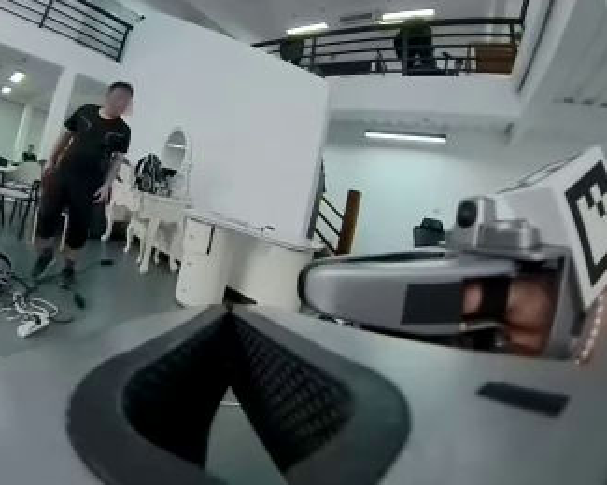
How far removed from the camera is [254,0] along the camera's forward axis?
18.419 feet

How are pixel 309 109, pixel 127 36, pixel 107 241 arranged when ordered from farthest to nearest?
1. pixel 127 36
2. pixel 107 241
3. pixel 309 109

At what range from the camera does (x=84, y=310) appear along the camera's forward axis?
155.3cm

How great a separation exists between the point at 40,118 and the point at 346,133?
25.298 ft

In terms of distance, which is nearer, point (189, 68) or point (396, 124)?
point (189, 68)

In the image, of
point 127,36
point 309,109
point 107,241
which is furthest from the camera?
point 127,36

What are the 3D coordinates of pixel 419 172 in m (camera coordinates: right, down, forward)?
(1.847, -1.021, 4.382)

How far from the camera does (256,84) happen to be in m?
2.369

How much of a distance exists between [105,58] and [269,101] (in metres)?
3.706

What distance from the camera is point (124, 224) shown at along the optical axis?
3.073m

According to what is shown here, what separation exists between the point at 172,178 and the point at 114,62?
309.8 cm

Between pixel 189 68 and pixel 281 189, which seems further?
pixel 189 68

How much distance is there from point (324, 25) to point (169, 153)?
636.6 centimetres

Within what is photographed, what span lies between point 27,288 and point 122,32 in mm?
4860

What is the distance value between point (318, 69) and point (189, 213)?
10.875 ft

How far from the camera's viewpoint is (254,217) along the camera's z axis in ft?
8.049

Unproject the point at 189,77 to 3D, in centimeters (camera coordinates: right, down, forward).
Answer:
(-130.3, -195.2, 275.6)

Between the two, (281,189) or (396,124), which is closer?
(281,189)

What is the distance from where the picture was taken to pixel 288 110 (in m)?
2.262

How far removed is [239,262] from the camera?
244.6 cm

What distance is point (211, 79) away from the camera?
2607mm

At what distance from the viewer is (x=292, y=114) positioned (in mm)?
2254

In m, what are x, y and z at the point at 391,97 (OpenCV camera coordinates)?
(1.288, -1.895, 3.573)
